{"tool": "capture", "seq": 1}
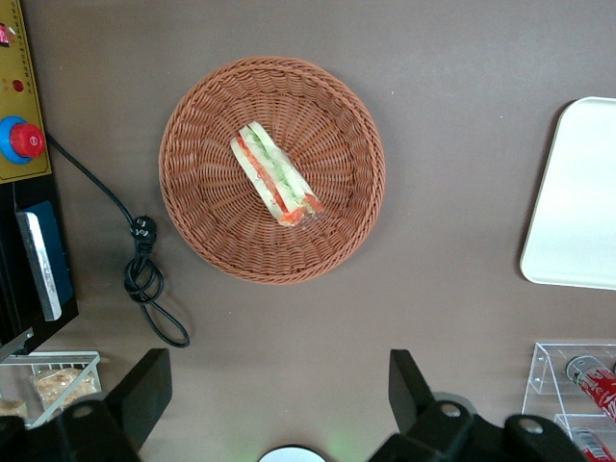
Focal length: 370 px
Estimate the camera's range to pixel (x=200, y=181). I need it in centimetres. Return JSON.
{"value_cm": 52.8}
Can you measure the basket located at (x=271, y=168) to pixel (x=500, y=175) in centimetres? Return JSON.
{"value_cm": 32.4}
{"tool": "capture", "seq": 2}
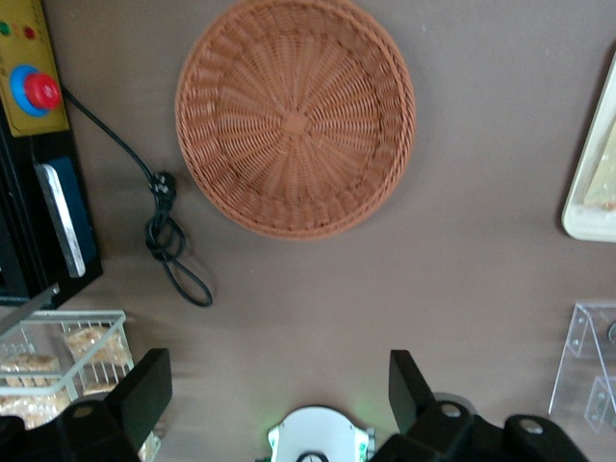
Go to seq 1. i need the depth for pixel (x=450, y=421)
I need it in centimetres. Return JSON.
{"value_cm": 9.9}
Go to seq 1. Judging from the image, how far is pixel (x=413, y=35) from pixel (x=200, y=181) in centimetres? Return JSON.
{"value_cm": 34.3}
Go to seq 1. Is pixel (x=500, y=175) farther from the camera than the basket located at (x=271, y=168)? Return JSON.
{"value": true}
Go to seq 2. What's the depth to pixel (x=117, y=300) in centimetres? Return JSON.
{"value_cm": 63.1}
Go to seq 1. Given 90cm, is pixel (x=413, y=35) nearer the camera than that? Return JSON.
{"value": true}
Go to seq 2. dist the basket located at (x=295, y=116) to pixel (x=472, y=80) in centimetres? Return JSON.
{"value_cm": 22.6}
